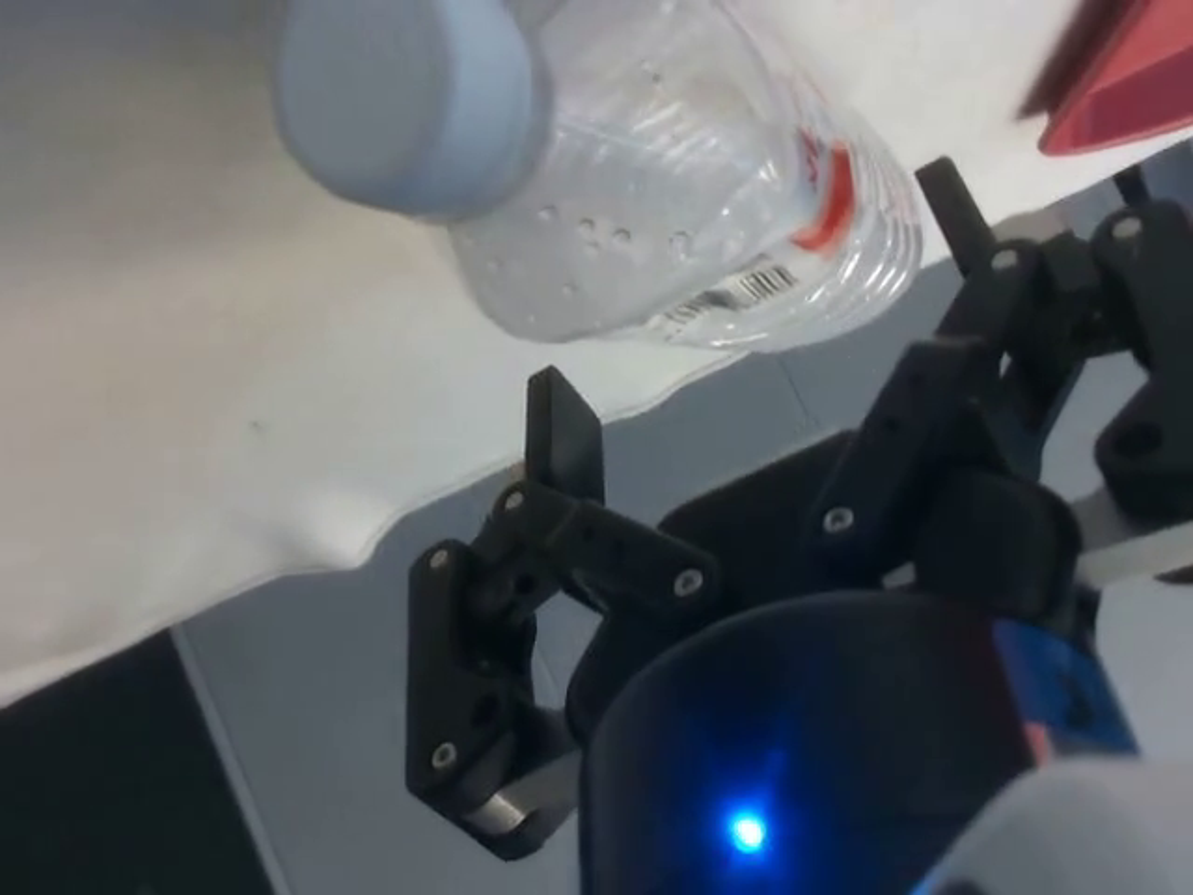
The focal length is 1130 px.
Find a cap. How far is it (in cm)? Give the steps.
Pixel: (412, 96)
Opposite edges: (274, 110), (548, 110)
Span in pixels = 548 − 274 = 274 px
True span ≈ 3.7 cm
Distance = focal length × true span / span in pixels = 1130 × 3.7 / 274 = 15.3 cm
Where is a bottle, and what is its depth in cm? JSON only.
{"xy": [653, 207], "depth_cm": 17.9}
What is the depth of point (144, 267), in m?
0.24
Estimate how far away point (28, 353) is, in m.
0.26
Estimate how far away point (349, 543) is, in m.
0.69
